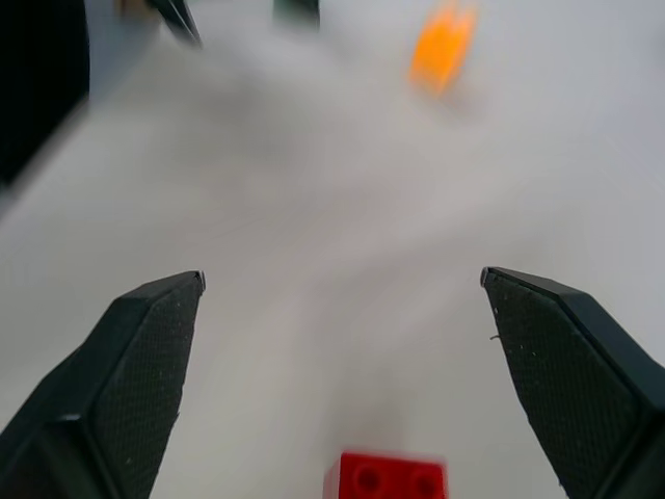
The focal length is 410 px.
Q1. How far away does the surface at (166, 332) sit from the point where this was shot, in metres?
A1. 0.079 m.

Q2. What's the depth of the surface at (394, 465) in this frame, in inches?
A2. 5.2 in.

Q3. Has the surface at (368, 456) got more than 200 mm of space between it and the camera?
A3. No.

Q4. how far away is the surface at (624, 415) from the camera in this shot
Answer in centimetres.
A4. 5.9 cm.

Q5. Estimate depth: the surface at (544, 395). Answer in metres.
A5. 0.076 m.

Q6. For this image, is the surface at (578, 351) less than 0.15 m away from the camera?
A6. Yes.

